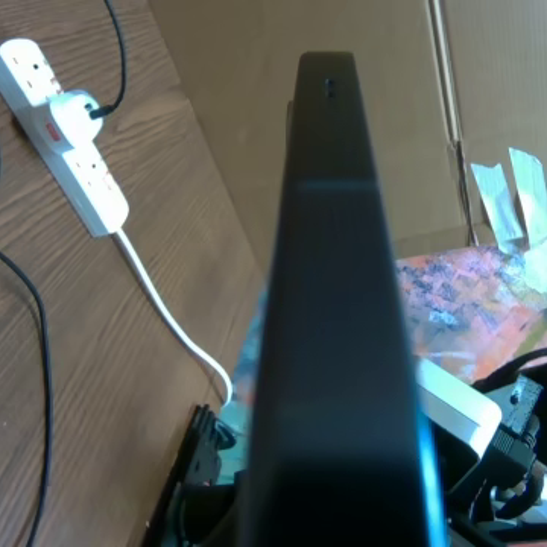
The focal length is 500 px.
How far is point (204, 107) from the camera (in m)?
0.879
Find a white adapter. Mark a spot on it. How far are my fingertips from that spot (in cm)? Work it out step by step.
Where the fingertips would meet: pixel (327, 449), depth: about 9.5 cm
White adapter: pixel (49, 111), depth: about 46.1 cm
Forward = object depth - fingertip depth = 46.1 - 9.5 = 36.6 cm
Right of the fingertips: about -26.5 cm
Down from the fingertips: about -18.7 cm
Total distance = sqrt(forward^2 + right^2 + down^2) = sqrt(36.6^2 + (-26.5)^2 + (-18.7)^2) = 48.9 cm
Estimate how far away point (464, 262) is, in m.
1.025
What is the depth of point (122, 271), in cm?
59.9
